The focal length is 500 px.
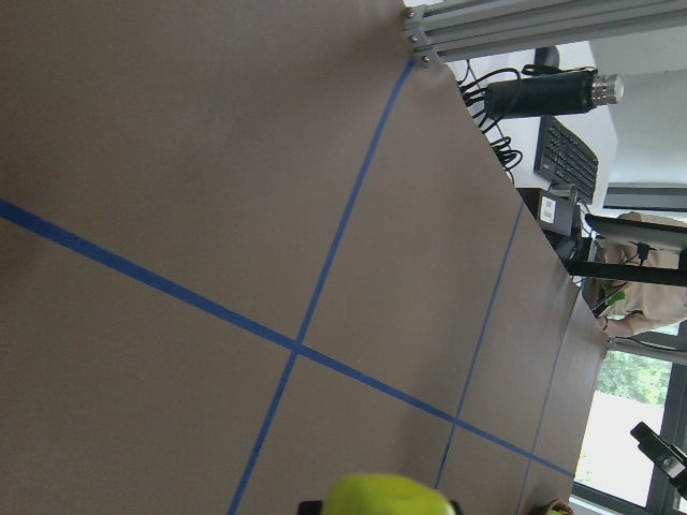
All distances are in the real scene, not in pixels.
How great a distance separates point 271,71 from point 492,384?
25.96 inches

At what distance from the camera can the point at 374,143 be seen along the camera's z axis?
55.3cm

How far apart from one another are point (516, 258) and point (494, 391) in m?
0.24

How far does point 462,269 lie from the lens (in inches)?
29.12

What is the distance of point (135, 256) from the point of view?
365 millimetres

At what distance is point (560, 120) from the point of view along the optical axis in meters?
1.26

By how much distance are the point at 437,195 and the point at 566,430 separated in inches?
34.74

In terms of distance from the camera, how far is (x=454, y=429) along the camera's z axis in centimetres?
78.2

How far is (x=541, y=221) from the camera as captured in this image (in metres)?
1.06

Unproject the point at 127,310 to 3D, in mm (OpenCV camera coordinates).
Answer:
(-158, 37, 364)

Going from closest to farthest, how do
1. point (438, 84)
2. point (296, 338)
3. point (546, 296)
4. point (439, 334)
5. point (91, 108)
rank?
point (91, 108) < point (296, 338) < point (438, 84) < point (439, 334) < point (546, 296)

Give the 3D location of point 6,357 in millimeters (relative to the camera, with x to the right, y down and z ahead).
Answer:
(-210, 61, 310)

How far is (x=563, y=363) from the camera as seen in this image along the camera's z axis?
3.796ft

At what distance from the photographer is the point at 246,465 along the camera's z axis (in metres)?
0.47

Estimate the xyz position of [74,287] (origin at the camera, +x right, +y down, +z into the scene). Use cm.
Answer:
(-18.1, 1.8, 33.5)

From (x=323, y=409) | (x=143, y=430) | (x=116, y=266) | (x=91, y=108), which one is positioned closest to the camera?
(x=91, y=108)

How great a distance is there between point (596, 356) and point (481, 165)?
0.90 meters

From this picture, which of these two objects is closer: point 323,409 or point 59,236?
point 59,236

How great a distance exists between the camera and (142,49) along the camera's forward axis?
0.35m

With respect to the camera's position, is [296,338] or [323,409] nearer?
[296,338]

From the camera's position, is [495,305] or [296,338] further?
[495,305]

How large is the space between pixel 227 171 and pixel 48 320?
6.83 inches

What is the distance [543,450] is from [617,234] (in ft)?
1.70
